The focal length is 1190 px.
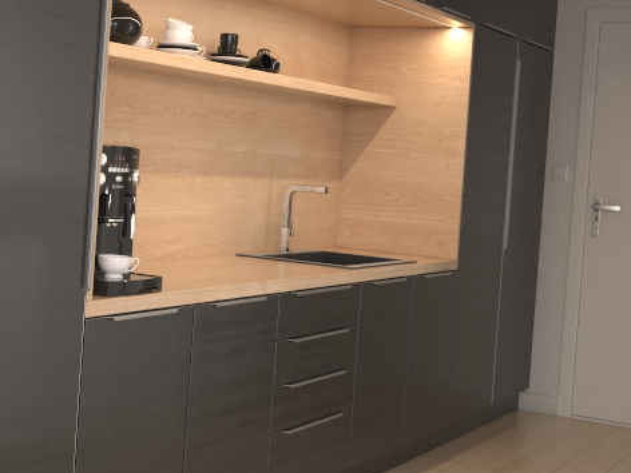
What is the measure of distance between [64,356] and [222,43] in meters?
1.68

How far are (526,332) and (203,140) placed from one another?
251 centimetres

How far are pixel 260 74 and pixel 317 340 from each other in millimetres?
980

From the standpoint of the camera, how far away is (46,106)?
2.76 metres

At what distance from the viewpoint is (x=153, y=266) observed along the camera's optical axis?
3981mm

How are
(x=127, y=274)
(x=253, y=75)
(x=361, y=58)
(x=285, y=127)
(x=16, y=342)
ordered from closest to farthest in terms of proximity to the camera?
(x=16, y=342)
(x=127, y=274)
(x=253, y=75)
(x=285, y=127)
(x=361, y=58)

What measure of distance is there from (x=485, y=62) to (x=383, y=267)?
1306 mm

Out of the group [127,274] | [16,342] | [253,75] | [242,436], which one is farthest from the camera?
[253,75]

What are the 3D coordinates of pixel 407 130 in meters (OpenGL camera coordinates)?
(0.41, 0.48, -5.36)

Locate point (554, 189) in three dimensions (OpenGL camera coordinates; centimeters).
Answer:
(126, 25, -632)

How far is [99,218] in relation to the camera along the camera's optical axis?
3.20 metres

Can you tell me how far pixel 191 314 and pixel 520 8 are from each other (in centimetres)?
301

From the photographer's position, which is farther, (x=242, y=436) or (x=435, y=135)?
(x=435, y=135)

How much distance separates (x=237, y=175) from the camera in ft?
15.4

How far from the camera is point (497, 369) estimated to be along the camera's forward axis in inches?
233

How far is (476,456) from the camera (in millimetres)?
5286

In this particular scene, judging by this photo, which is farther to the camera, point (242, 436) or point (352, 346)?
point (352, 346)

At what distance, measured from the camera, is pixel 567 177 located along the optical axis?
6.29m

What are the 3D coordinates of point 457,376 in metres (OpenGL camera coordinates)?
(0.64, -0.63, -5.41)

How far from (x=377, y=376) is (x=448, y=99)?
4.47ft

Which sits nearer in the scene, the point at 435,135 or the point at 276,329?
the point at 276,329

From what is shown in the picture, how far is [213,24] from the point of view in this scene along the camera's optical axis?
443 cm

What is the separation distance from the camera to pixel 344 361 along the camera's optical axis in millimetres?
4338
